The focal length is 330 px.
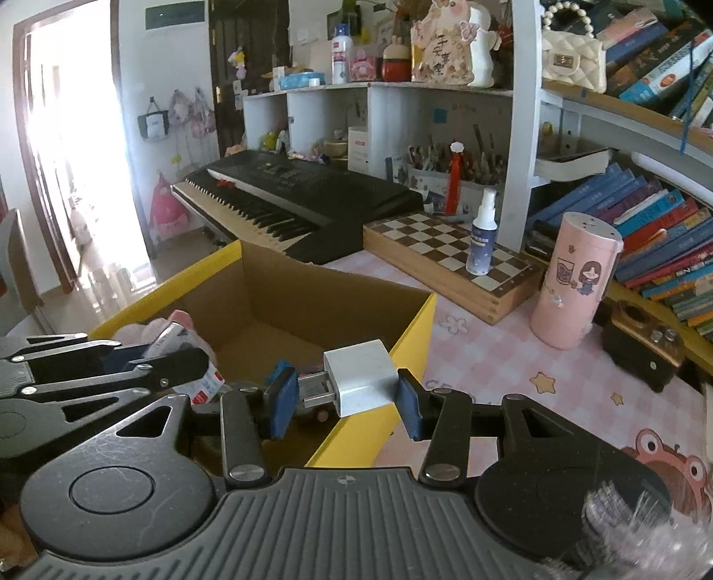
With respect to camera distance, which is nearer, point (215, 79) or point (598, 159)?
point (598, 159)

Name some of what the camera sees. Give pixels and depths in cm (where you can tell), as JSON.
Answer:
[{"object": "pink tablecloth", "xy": [494, 357], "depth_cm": 36.9}, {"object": "keyboard", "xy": [290, 192], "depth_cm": 77.0}, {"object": "pink cylinder", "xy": [574, 280], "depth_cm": 32.0}, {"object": "spray bottle", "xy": [481, 232], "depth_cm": 39.9}, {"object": "small dark wooden box", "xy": [641, 353]}, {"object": "white plug adapter", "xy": [360, 377], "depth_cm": 12.9}]

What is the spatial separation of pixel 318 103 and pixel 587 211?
914mm

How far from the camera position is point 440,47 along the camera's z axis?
0.43 metres

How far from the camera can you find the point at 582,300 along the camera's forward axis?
323mm

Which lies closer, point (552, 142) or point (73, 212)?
point (552, 142)

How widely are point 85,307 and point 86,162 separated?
1072 mm

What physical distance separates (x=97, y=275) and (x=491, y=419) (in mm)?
2855

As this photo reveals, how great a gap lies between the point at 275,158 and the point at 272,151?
215mm

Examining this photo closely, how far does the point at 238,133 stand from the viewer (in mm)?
1948

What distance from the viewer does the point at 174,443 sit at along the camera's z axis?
0.204 ft

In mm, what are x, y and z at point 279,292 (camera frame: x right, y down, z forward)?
(-74, -4, 379)

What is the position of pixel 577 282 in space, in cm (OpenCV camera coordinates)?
(27.2, -1.6, 31.8)

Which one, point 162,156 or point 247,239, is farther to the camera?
point 162,156

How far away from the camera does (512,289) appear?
40.8cm

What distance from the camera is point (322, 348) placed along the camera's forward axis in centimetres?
39.0

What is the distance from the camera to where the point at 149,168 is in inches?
78.84

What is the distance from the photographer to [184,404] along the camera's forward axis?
80mm
